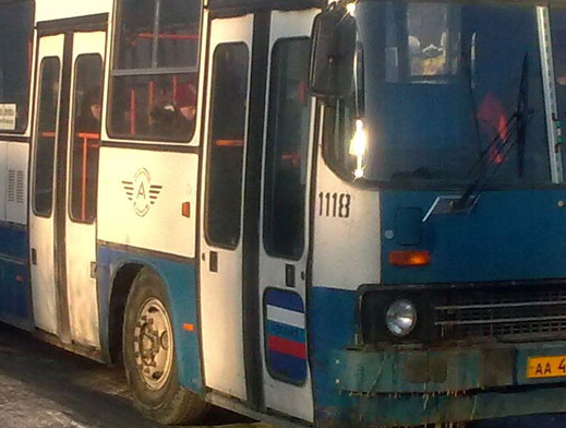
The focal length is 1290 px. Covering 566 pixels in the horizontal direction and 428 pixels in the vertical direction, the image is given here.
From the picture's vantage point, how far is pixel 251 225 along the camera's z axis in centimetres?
749

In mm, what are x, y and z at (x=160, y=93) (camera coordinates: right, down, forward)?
(-816, -806, 8602)

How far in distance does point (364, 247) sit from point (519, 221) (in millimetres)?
887

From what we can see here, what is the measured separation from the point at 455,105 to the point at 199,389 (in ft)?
8.38

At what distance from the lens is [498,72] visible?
23.0ft

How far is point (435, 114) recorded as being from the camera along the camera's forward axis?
6.85 m

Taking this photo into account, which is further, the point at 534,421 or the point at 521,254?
the point at 534,421

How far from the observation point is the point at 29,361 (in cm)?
1124

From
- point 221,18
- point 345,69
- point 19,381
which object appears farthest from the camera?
point 19,381

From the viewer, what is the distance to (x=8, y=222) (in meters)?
10.9

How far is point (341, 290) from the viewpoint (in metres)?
6.76

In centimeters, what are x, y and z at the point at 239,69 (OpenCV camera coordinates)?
(-26, -87, 777)

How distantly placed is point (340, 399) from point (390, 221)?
98 centimetres

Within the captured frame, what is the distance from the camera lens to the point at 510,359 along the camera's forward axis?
6871 millimetres

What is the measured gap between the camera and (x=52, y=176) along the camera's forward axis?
10.1 m

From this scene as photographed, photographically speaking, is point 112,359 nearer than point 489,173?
No

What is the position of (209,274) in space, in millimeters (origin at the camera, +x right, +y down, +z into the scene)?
(-448, 371, 7920)

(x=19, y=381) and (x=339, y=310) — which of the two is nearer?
(x=339, y=310)

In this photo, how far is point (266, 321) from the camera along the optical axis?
739 cm

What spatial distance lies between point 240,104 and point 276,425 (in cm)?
190

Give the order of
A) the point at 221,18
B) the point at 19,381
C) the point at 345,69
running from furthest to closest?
1. the point at 19,381
2. the point at 221,18
3. the point at 345,69

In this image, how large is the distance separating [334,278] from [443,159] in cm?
85

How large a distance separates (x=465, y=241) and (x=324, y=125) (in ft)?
3.14
